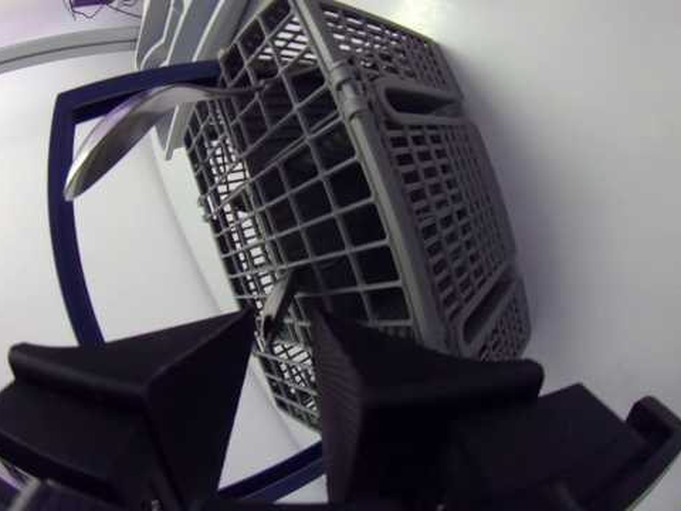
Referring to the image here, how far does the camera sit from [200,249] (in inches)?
22.88

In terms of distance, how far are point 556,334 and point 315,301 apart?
16.4 centimetres

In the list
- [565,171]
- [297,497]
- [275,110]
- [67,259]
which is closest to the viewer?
[67,259]

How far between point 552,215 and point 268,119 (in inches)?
6.48

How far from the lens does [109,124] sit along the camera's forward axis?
7.7 cm

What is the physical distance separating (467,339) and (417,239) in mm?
53

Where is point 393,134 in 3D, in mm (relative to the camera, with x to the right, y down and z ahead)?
(21, -44, 112)

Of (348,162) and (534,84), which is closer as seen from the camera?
(348,162)

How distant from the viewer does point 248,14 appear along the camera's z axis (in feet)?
0.913

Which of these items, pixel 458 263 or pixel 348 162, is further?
pixel 458 263

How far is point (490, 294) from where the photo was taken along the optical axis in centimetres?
16.1

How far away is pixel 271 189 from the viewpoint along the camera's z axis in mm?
138

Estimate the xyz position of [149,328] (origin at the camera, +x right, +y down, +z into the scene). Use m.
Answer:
(-0.361, 0.149, 0.530)

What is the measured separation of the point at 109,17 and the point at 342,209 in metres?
1.518

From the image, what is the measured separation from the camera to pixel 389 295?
11.9 cm

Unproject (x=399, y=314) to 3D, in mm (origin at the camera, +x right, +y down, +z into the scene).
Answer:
(21, 21, 113)

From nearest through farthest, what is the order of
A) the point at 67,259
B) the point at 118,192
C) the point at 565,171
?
the point at 67,259
the point at 565,171
the point at 118,192

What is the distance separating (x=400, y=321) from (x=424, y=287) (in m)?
0.015

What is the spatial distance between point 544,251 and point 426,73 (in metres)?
0.125

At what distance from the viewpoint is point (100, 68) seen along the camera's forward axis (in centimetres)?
74.8

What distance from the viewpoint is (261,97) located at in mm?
121

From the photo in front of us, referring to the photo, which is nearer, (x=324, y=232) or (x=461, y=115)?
(x=324, y=232)

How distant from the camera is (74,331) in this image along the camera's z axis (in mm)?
84
